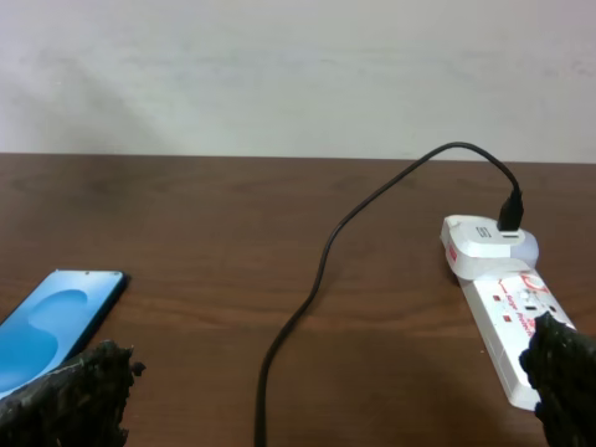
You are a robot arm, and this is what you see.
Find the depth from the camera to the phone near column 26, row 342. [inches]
12.2 inches.
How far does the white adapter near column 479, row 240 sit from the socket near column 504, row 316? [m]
0.069 meters.
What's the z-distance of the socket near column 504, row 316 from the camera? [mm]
295 millimeters.
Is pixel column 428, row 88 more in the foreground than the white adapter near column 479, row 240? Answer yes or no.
No.
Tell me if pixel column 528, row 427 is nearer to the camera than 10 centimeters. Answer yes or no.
No.
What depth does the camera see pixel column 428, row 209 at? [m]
0.484 meters.
